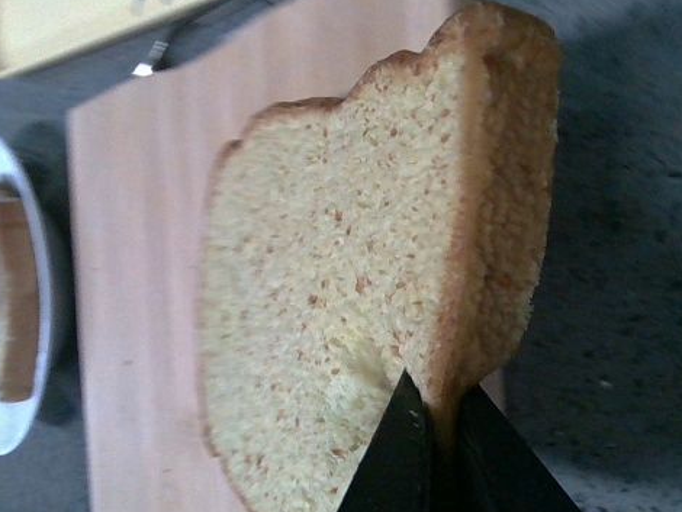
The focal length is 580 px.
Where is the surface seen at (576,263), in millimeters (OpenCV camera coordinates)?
(62, 2, 149)

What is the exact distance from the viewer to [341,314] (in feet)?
0.400

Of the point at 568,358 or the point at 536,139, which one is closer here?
the point at 536,139

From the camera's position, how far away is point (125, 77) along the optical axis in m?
0.300

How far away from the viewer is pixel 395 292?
0.100m

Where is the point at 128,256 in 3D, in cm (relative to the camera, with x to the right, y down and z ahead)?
(-9.9, 0.0, 27.6)

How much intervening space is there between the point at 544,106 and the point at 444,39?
1.9 centimetres

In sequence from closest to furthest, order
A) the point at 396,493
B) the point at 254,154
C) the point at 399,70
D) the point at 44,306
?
1. the point at 396,493
2. the point at 399,70
3. the point at 254,154
4. the point at 44,306

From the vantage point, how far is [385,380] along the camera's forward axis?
105 mm

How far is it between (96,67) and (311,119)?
226 millimetres

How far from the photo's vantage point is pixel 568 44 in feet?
0.482

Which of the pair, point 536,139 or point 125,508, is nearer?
point 536,139

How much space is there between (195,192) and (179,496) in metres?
0.133

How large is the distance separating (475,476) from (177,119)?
20.8cm

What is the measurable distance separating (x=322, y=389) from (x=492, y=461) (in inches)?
2.29

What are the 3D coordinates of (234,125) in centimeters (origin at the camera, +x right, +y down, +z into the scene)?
(-3.9, -4.8, 21.6)

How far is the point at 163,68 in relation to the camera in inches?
10.67

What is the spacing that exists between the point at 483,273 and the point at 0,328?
31.6 cm

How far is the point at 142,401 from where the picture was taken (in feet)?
0.896

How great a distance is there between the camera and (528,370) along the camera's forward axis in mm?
159

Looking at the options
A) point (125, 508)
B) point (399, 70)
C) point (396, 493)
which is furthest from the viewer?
point (125, 508)

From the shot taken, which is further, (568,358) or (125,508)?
(125,508)

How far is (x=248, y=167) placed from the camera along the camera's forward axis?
178 millimetres
